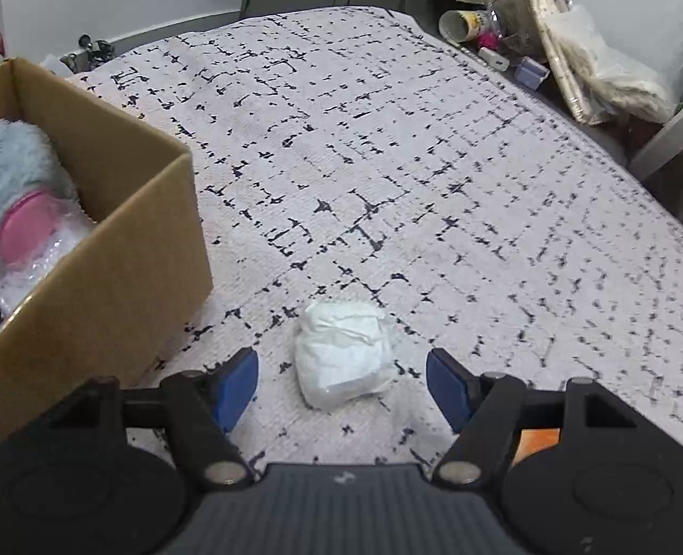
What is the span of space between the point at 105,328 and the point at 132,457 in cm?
6.5

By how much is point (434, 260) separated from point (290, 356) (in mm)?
107

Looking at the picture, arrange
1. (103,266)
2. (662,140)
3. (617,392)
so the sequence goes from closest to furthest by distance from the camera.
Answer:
(103,266) < (617,392) < (662,140)

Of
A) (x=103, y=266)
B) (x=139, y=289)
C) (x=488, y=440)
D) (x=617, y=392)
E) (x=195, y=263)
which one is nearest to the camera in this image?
(x=488, y=440)

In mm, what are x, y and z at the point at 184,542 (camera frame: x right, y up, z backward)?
(-22, -37, -44)

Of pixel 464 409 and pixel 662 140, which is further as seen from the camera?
pixel 662 140

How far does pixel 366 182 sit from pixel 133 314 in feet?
0.599

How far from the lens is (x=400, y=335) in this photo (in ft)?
0.667

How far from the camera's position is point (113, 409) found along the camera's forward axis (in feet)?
0.242

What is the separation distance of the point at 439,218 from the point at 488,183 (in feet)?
0.245

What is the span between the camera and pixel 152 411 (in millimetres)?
84

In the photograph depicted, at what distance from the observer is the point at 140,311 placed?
125 mm

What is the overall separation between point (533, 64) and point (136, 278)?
65.3 centimetres

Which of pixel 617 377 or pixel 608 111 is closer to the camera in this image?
pixel 617 377

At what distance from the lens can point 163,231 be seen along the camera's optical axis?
0.392 feet

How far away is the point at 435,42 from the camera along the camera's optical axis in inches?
17.45

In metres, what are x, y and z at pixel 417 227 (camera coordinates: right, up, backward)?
(0.049, 0.032, -0.251)

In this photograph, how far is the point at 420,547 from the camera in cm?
4.5

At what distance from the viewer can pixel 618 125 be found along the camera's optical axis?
0.570 meters

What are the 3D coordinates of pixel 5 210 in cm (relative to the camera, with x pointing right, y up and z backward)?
(-14.0, 2.6, -12.1)

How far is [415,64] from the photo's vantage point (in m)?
0.397

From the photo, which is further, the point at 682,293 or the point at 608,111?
the point at 608,111

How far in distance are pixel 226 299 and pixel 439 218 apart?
5.82 inches
